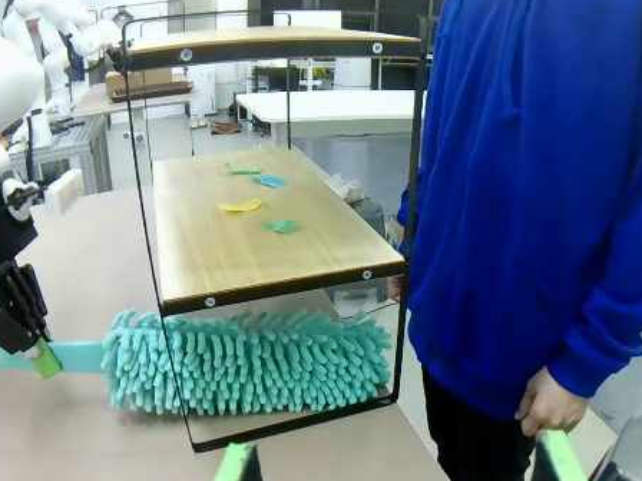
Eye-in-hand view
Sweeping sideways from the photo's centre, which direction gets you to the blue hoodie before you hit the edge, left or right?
right

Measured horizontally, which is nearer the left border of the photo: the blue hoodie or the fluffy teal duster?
the fluffy teal duster

